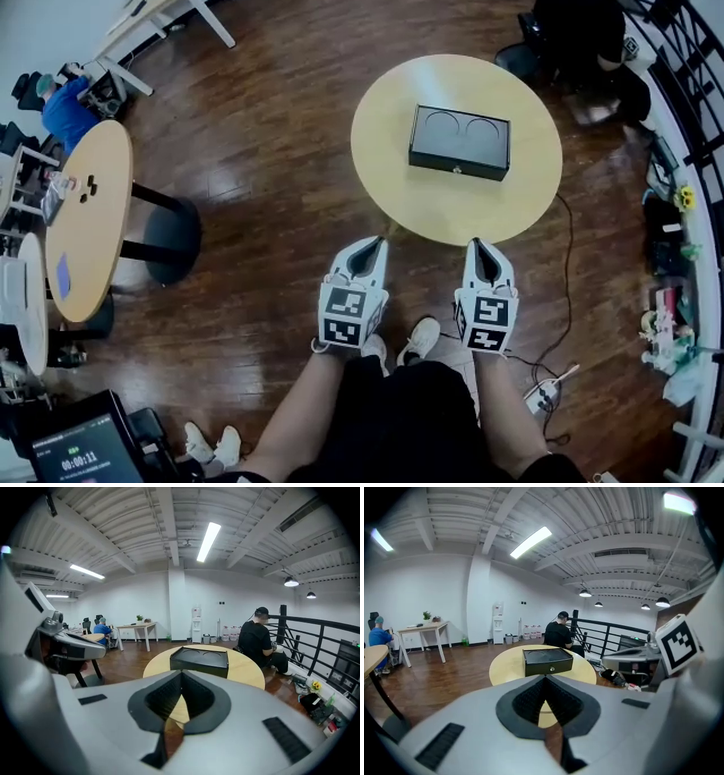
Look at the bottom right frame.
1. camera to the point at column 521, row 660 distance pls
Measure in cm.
50.4
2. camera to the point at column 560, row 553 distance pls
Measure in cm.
200.3
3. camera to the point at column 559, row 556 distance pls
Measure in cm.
204.3
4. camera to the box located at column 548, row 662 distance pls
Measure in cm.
36.6
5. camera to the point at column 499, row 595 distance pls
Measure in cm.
244.4
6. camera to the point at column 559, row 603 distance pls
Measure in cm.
430.3
